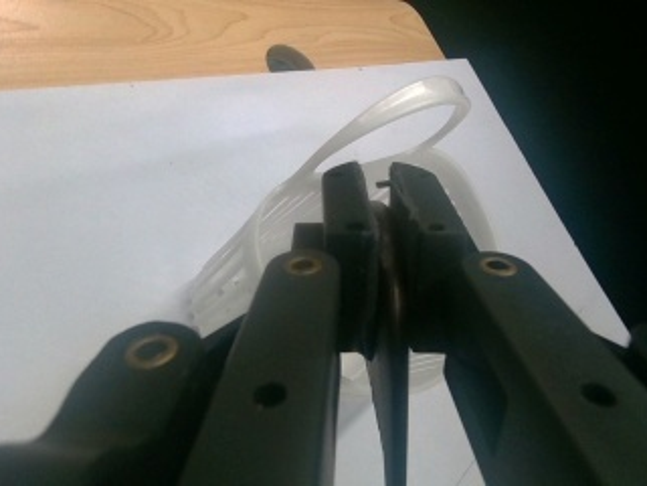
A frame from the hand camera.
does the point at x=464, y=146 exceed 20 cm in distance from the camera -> Yes
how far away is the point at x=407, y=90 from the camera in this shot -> It's about 14.5 cm away.
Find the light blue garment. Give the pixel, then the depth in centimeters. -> The camera can't see the light blue garment from here.
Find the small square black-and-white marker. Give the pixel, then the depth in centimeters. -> I don't see a small square black-and-white marker.
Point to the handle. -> x=391, y=108
